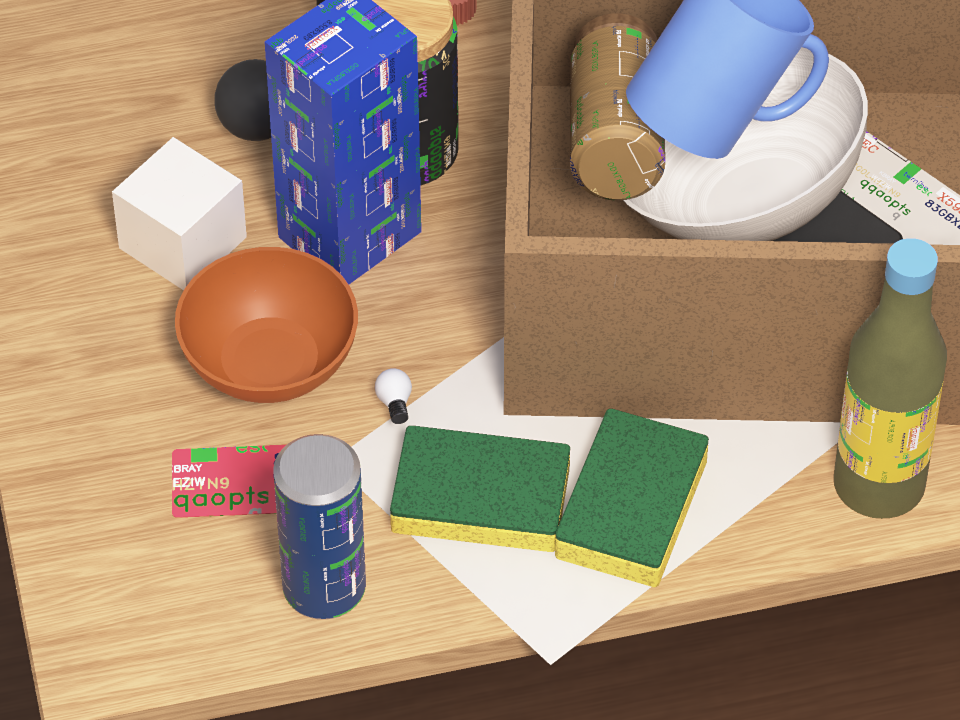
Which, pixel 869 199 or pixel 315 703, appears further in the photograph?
pixel 315 703

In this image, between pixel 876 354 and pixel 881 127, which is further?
pixel 881 127

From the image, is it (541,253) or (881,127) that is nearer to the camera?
(541,253)

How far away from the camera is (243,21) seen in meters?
2.630

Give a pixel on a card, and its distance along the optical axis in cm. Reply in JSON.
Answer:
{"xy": [224, 481], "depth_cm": 238.5}

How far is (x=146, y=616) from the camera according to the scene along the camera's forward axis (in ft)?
7.622

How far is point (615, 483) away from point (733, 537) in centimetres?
8.4

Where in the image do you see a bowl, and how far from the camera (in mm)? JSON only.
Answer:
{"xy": [266, 323], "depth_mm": 2459}

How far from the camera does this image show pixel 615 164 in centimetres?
238.1

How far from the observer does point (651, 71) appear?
2359mm

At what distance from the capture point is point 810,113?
2478 millimetres

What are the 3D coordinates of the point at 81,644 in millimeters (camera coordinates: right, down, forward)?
(-251, 179, 2311)

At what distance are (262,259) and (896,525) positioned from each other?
1.495 ft

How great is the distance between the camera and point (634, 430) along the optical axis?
2.376 metres

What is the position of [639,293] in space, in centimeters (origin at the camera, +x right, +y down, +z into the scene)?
(10.0, -4.2, 231.2)

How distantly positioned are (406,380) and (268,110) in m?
0.237

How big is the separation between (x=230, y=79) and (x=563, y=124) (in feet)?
0.771

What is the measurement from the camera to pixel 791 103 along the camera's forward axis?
94.60 inches

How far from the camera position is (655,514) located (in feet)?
7.663
